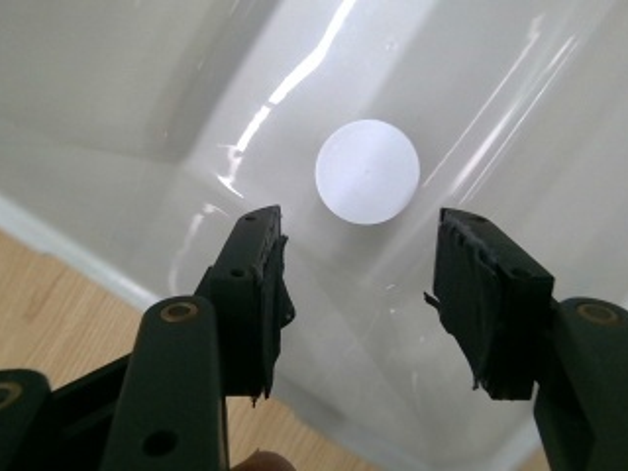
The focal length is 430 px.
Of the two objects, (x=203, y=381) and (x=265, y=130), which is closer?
(x=203, y=381)

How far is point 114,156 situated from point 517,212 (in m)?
0.195

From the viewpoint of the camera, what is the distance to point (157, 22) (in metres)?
0.201

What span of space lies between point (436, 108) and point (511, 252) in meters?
0.148

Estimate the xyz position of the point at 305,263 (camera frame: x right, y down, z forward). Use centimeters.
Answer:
(-0.4, 1.5, 21.9)

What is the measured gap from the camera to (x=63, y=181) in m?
0.131

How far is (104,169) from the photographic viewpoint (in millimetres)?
162

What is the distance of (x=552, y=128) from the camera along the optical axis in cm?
21.1

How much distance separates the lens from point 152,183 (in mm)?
185

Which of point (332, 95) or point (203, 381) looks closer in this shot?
point (203, 381)

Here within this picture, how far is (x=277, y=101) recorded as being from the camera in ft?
0.713

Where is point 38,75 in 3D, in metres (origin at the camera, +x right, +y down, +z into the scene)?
(-0.090, -0.052, 0.137)

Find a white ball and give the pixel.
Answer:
[367,171]

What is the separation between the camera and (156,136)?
21.5cm

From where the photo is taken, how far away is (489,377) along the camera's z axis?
0.079 m

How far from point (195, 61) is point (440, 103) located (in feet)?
0.411

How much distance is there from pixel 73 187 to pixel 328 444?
197 mm

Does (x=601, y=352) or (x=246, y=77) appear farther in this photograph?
(x=246, y=77)
